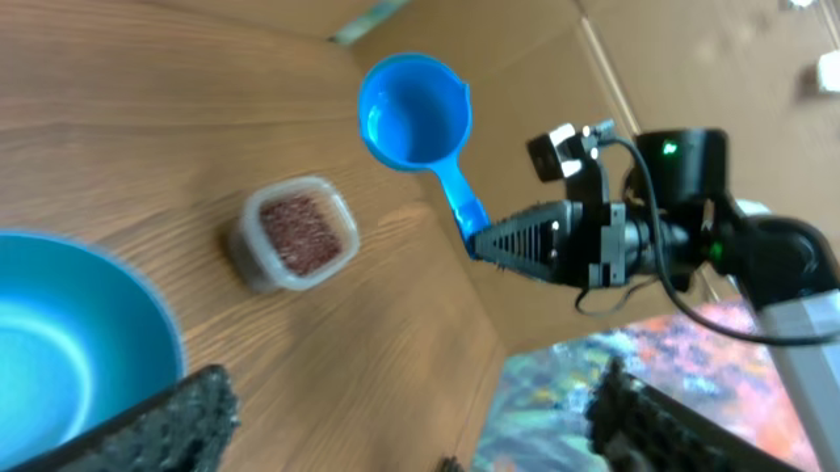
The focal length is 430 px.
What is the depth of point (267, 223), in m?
0.471
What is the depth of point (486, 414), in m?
0.810
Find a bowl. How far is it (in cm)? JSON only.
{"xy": [92, 349], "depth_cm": 29.1}
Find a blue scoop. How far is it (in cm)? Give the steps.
Position in the image: (415, 110)
Endpoints: (406, 171), (470, 106)
Span in the image = sqrt((470 - 406)^2 + (171 - 106)^2) = 91 px
True span: about 7.5 cm
Depth = focal length * true span / span in the image = 430 * 7.5 / 91 = 35.4 cm
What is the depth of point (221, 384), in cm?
9.0
